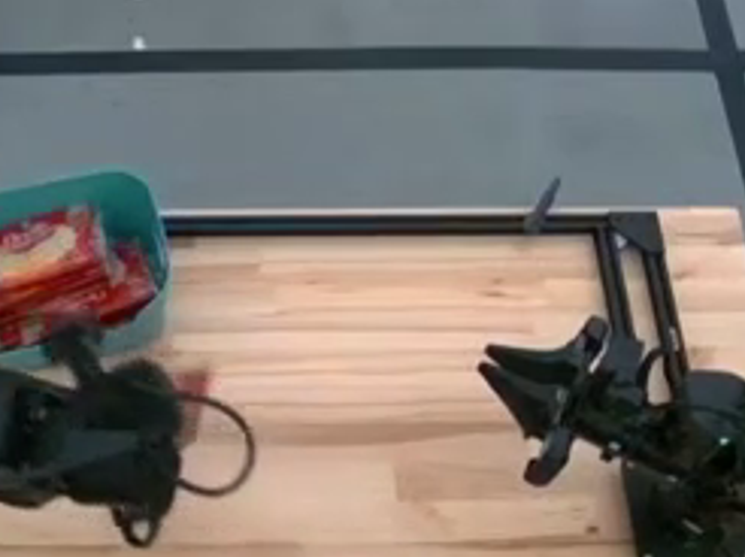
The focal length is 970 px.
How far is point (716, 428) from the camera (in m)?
0.772
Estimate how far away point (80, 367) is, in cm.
78.0
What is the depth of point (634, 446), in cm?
85.4
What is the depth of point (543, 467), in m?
0.825
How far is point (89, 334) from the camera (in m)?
0.765
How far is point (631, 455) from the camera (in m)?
0.862
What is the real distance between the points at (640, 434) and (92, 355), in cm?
48.1
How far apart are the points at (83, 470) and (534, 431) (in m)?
0.425
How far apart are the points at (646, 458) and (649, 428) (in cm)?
2.9
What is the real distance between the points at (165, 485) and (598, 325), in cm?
46.4
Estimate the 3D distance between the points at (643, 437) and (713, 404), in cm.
8.2
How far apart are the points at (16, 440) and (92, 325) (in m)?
0.153
